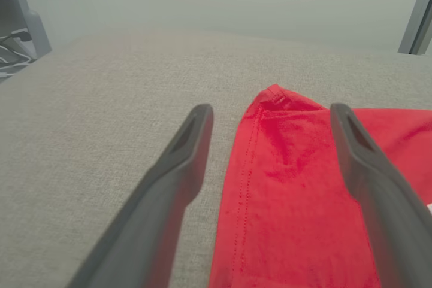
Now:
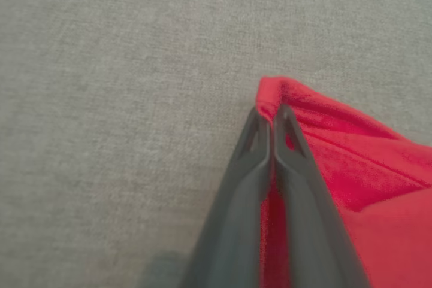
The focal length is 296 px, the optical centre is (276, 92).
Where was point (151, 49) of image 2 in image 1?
[217, 85]
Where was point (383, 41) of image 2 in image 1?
[320, 81]
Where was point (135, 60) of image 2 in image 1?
[211, 88]
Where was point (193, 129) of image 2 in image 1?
[233, 106]
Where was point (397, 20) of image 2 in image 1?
[331, 74]
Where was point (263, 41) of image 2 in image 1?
[263, 82]
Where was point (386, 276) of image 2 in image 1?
[302, 140]
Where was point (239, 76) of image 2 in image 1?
[252, 92]
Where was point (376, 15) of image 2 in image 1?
[320, 72]
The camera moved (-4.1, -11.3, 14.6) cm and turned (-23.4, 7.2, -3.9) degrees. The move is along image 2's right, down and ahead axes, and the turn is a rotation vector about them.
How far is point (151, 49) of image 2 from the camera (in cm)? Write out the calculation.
Same point in image 1: (217, 85)
Lens distortion: small
Corrected for the turn = (217, 85) rotated by (23.4, -7.2, 3.9) degrees = (173, -54)
Disparity in y = -54 - 49 = -103 px
Pixels from centre = -54 - 92 = -146 px
Depth = (focal length * move down - pixels from centre * move ahead) / disparity = (296 * (-11.3) - (-146) * 14.6) / (-103) = (-3344.8 - (-2131.6)) / (-103) = -1213.2 / (-103) = 11.8 cm
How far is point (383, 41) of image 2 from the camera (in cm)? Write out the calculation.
Same point in image 1: (320, 81)
Lens distortion: small
Corrected for the turn = (320, 81) rotated by (23.4, -7.2, 3.9) degrees = (290, -46)
Disparity in x = 290 - 383 = -93 px
Pixels from centre = 290 - 276 = 14 px
Depth = (focal length * move right - pixels from centre * move ahead) / disparity = (296 * (-4.1) - 14 * 14.6) / (-93) = (-1213.6 - 204.4) / (-93) = -1418 / (-93) = 15.2 cm
